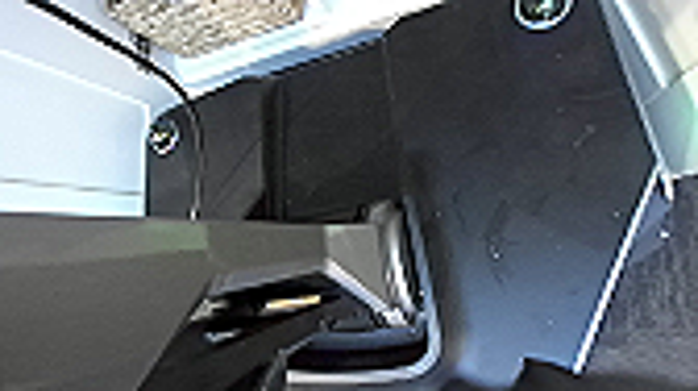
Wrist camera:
Guess how far the spot at (459, 35) is from the lens. Measure in m.
0.437 meters

How much is the distance from the spot at (326, 309) to the spot at (93, 189)? Measure in m.
0.567 meters

What's the distance between the spot at (538, 51) and the spot at (459, 35)? Measure in m.
0.091 meters

distance camera the spot at (538, 51)
Measure in m.
0.397 meters

distance the spot at (388, 118) and the spot at (234, 114)
Measure in m.
0.235 meters

What is the depth value of the spot at (388, 118)? Measure in m.
0.487 meters

